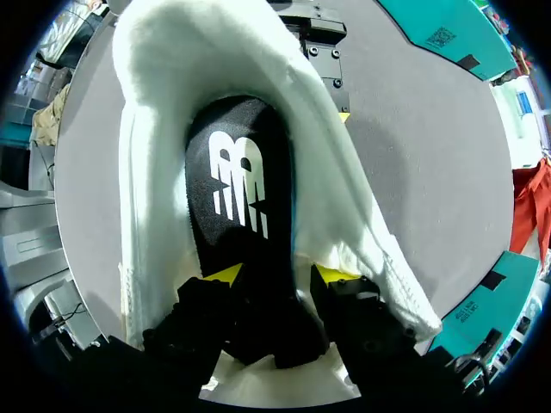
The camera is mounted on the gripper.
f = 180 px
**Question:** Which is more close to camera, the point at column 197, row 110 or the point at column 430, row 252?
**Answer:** The point at column 197, row 110.

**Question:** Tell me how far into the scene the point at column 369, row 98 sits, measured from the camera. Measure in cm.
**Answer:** 13.1 centimeters.

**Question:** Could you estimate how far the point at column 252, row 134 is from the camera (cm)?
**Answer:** 11.7 centimeters.

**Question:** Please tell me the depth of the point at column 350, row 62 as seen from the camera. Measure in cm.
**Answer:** 12.9 centimeters.

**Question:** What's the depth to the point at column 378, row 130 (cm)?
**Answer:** 13.2 centimeters.

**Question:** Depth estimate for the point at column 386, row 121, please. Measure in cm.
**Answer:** 13.2 centimeters.

